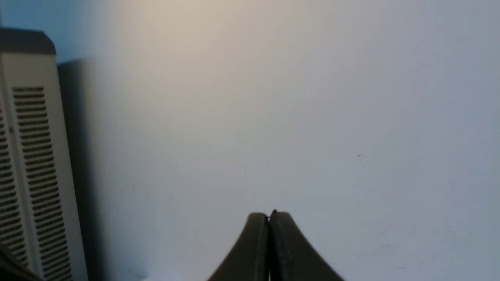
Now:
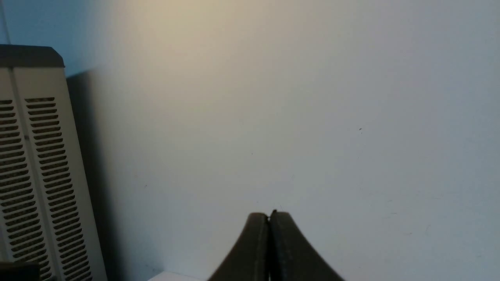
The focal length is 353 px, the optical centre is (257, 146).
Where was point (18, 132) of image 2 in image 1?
[2, 124]
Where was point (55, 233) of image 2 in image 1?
[36, 231]
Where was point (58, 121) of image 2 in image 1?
[45, 114]
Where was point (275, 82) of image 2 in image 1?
[279, 96]
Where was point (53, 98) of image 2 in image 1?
[42, 88]
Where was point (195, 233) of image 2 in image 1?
[182, 241]
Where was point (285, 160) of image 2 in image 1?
[283, 178]
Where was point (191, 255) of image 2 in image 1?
[178, 262]
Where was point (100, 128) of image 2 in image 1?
[91, 123]
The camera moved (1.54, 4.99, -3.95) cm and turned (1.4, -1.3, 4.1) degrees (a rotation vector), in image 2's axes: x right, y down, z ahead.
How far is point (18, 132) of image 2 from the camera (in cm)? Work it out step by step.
Match in image 1: (2, 124)
Lens distortion: small
With the camera's turn undone = (2, 124) rotated by (-1.4, 1.3, -4.1) degrees = (14, 151)
Parallax in y = 151 - 132 = 19 px
Pixels from centre = 151 - 146 = 5 px
Depth = (focal length · move down - pixels from centre · move ahead) / parallax = (353 · 4.99 - 5 · (-3.95)) / 19 = (1761.47 - (-19.75)) / 19 = 1781.22 / 19 = 93.7 cm
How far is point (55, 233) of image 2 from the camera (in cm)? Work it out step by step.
Match in image 1: (36, 231)
Lens distortion: small
With the camera's turn undone = (36, 231) rotated by (-1.4, 1.3, -4.1) degrees = (52, 254)
Parallax in y = 254 - 233 = 21 px
Pixels from centre = 254 - 146 = 108 px
Depth = (focal length · move down - pixels from centre · move ahead) / parallax = (353 · 4.99 - 108 · (-3.95)) / 21 = (1761.47 - (-426.6)) / 21 = 2188.07 / 21 = 104.2 cm
